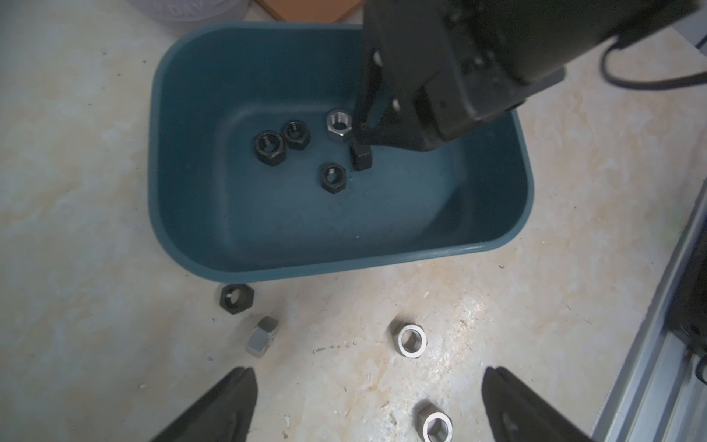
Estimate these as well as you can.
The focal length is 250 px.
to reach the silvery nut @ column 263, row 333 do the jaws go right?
Nope
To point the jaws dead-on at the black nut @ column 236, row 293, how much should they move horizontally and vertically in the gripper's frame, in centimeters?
Shift 9 centimeters left and 4 centimeters down.
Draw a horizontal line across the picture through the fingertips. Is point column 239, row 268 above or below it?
In the picture, point column 239, row 268 is above the fingertips.
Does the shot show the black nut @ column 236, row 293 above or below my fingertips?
In the shot, the black nut @ column 236, row 293 is above the fingertips.
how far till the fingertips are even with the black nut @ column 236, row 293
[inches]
3 inches in the pointing direction.
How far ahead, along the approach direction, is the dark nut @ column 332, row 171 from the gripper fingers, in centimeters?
Estimated 15 centimeters.
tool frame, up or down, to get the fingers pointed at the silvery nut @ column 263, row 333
It's down.
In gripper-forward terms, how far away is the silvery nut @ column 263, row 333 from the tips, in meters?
It's 0.06 meters.
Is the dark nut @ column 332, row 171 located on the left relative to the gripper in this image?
Yep
